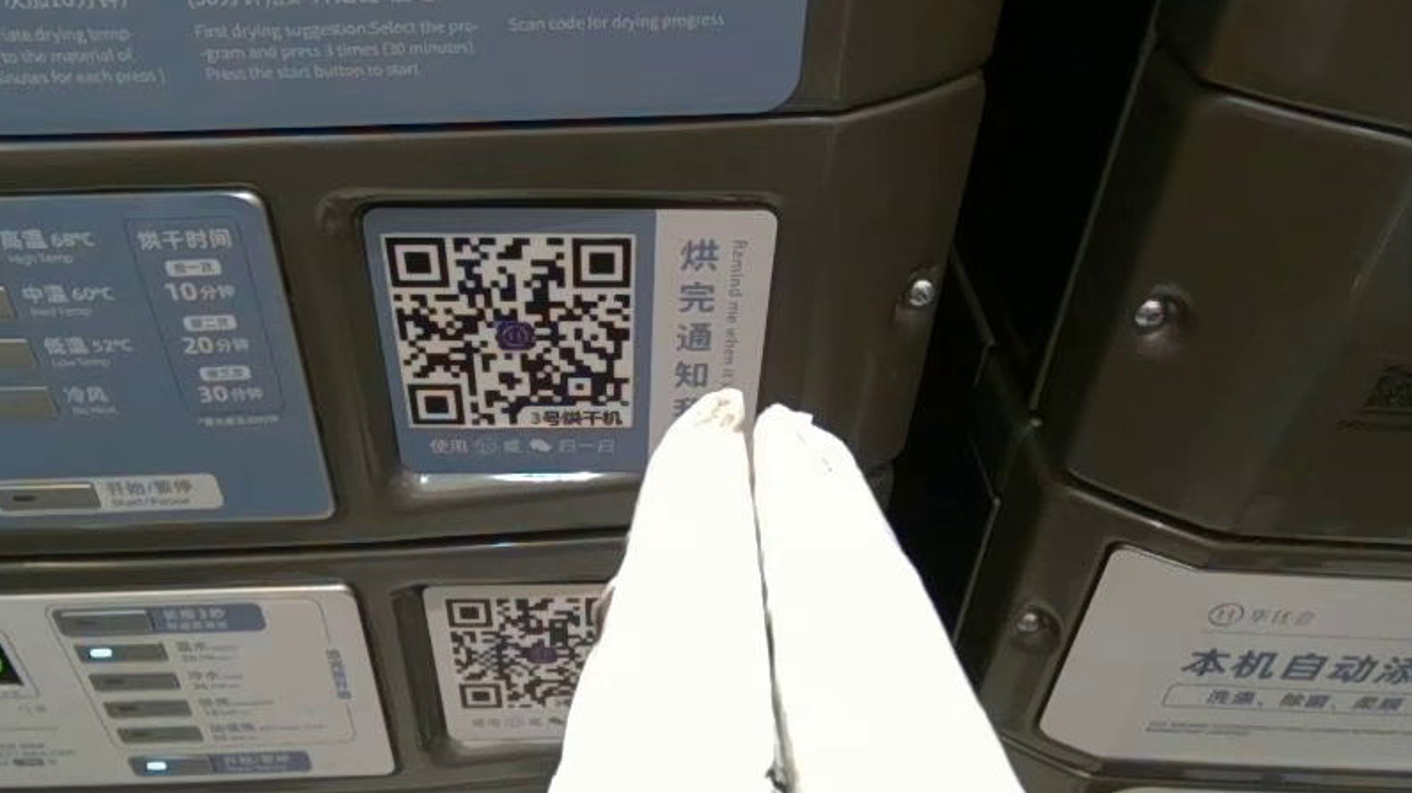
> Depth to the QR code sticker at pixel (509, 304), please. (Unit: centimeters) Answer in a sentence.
Seen from the camera, the QR code sticker at pixel (509, 304) lies at a depth of 29.4 centimeters.
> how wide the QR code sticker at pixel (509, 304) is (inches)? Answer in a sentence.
For the QR code sticker at pixel (509, 304), the width is 2.4 inches.
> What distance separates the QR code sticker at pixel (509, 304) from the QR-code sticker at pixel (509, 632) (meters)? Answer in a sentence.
The segment joining the QR code sticker at pixel (509, 304) and the QR-code sticker at pixel (509, 632) has a length of 0.130 meters.
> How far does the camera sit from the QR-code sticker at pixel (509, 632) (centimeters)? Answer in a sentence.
Looking through the camera, the QR-code sticker at pixel (509, 632) is about 38.5 centimeters away.
